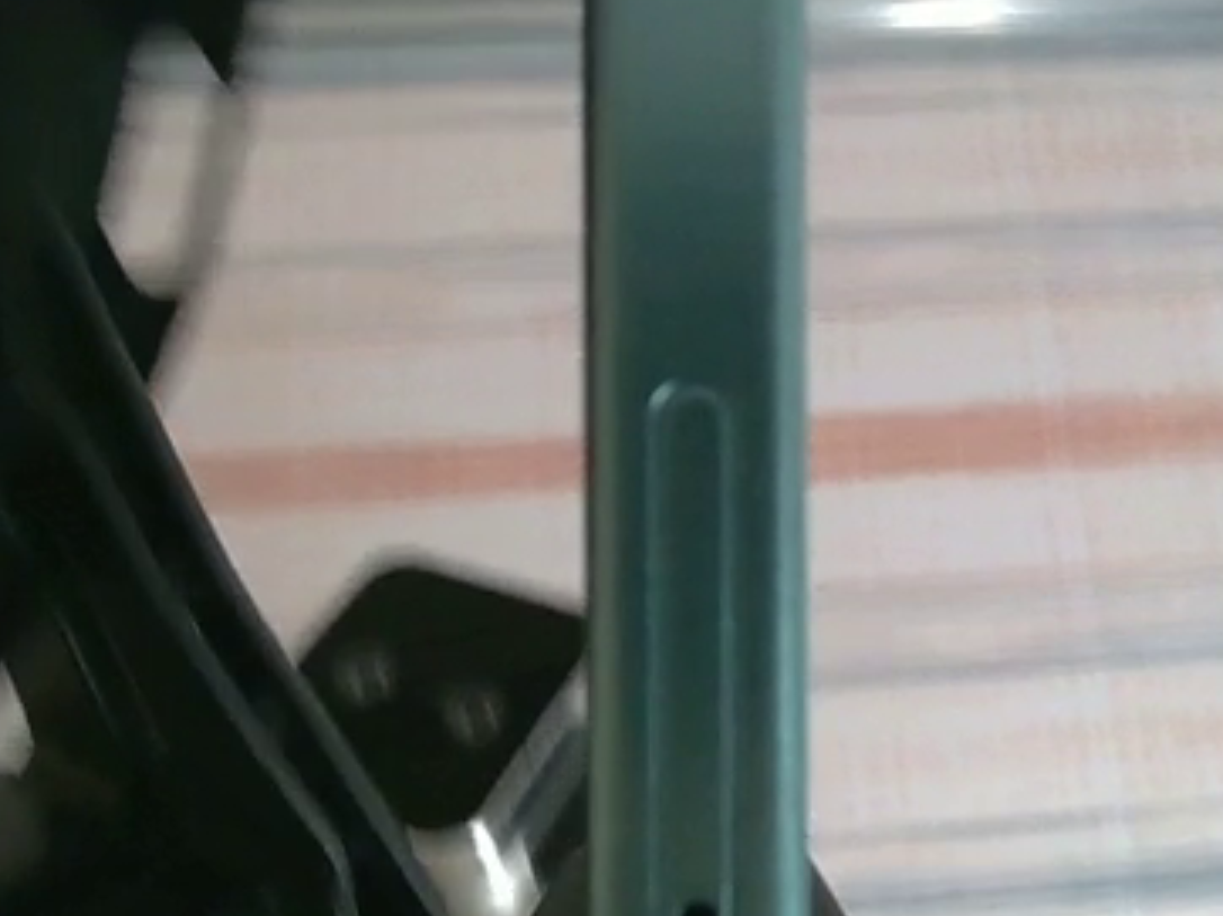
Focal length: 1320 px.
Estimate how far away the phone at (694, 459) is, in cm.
6.1
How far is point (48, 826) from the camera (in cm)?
11.7
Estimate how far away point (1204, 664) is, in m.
0.665
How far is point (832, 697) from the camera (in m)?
0.649
